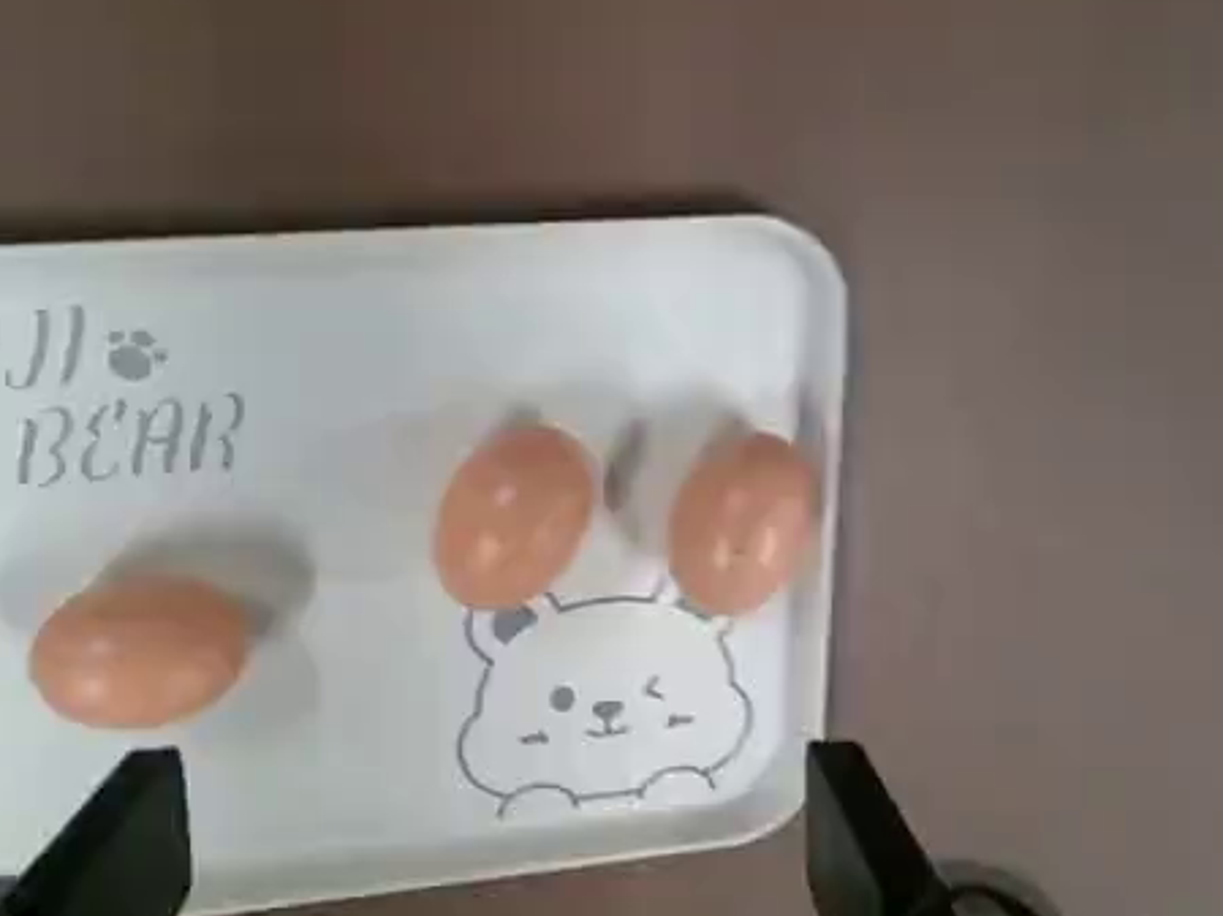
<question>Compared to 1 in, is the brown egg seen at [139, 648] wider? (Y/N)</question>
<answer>Y</answer>
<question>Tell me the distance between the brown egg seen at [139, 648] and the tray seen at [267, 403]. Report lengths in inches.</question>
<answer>3.1 in</answer>
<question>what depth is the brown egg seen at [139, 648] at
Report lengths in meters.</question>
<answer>0.298 m</answer>
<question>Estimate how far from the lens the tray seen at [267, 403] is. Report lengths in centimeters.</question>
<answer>31.2 cm</answer>
